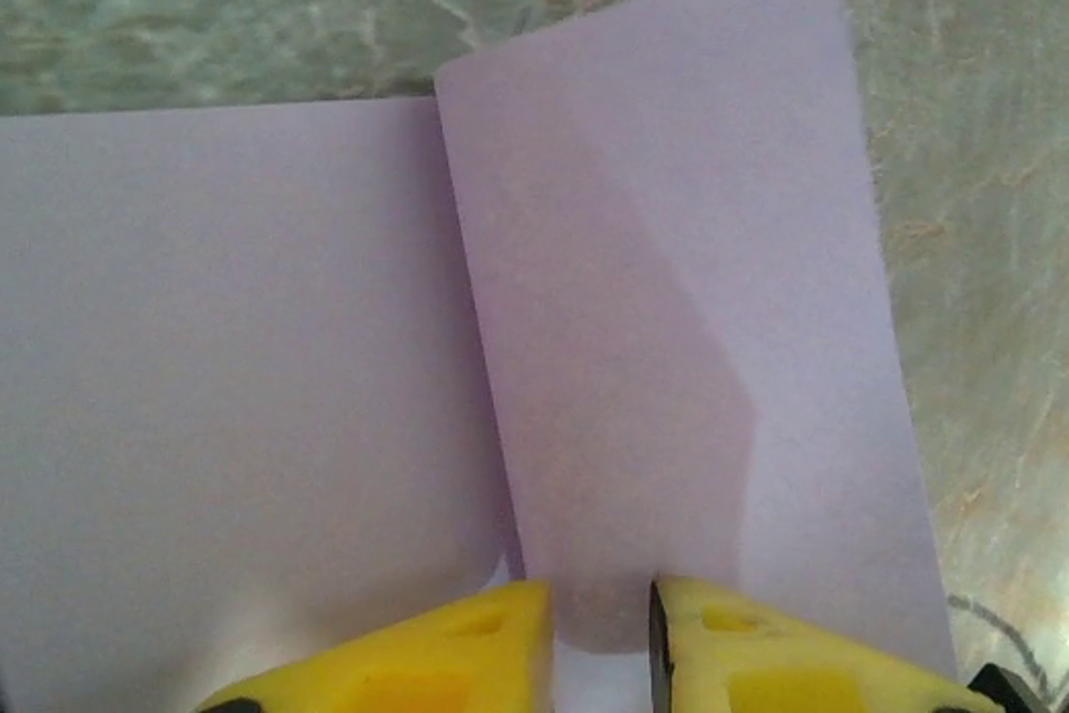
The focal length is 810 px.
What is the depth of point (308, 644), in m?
0.086
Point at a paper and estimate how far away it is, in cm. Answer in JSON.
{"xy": [660, 169], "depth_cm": 8.0}
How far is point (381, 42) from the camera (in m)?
0.081
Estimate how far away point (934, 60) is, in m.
0.167
